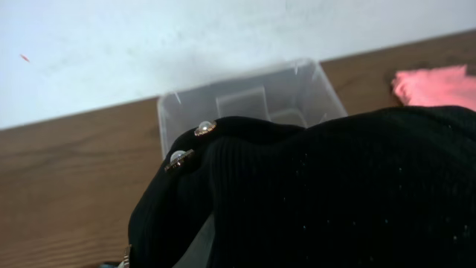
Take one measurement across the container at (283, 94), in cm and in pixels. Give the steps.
Actual span ≈ 27.3 cm
Edge pixels: (160, 129), (331, 86)
Apparent span = √((331 - 160)² + (129 - 86)²) = 176 px
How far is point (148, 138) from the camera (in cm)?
51.7
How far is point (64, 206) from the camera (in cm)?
46.0
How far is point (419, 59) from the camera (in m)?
0.562
